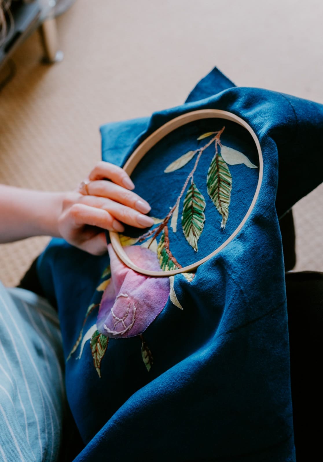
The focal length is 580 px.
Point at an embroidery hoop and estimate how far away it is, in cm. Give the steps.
Location: (149, 146)
Opposite edges: (146, 275), (214, 109)
Apparent size = sqrt((214 - 146)^2 + (275 - 109)^2) = 179 px
Physical size: about 19.8 cm
Distance = focal length * physical size / apparent size = 580 * 19.8 / 179 = 64.2 cm
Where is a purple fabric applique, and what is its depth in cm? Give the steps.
Location: (132, 294)
Opposite edges: (118, 337), (146, 248)
Apparent size = sqrt((146 - 118)^2 + (337 - 248)^2) = 93 px
Physical size: about 9.6 cm
Distance = focal length * physical size / apparent size = 580 * 9.6 / 93 = 59.9 cm
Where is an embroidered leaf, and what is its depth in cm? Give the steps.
Location: (219, 186)
Opposite edges: (216, 154), (224, 227)
Apparent size = sqrt((224 - 216)^2 + (227 - 154)^2) = 73 px
Physical size: about 7.6 cm
Distance = focal length * physical size / apparent size = 580 * 7.6 / 73 = 60.4 cm
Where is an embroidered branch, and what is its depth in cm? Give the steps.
Location: (171, 211)
Opposite edges: (149, 246), (224, 126)
Apparent size = sqrt((224 - 149)^2 + (246 - 126)^2) = 142 px
Physical size: about 15.2 cm
Distance = focal length * physical size / apparent size = 580 * 15.2 / 142 = 62.1 cm
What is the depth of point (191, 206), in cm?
60.4
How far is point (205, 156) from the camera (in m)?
0.61
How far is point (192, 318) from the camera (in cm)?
56.9
